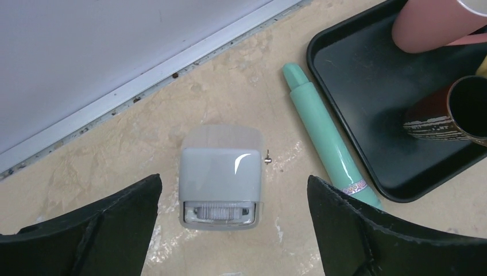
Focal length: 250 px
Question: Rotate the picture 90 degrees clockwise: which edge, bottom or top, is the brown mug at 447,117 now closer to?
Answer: bottom

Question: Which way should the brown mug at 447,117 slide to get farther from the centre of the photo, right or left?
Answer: right

